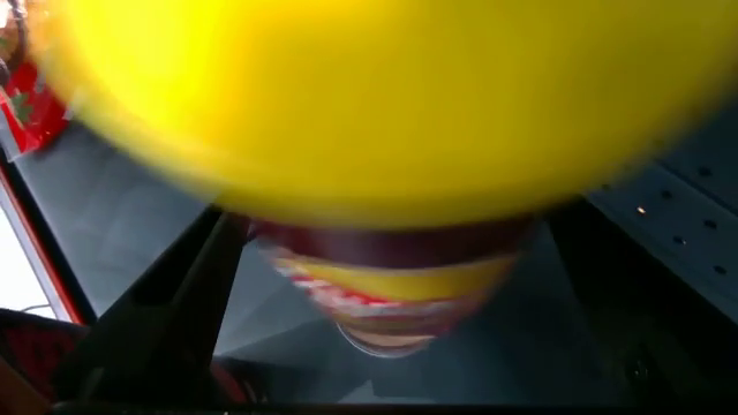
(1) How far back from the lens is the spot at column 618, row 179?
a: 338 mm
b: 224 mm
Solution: b
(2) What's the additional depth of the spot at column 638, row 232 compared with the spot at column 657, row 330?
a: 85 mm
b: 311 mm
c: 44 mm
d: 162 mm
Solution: d
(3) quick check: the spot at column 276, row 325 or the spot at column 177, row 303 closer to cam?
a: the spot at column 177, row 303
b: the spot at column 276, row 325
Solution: a
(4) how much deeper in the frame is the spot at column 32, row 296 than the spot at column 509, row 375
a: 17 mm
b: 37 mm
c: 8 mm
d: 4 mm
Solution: b
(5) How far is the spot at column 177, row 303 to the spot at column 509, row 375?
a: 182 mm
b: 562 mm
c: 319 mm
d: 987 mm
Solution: a
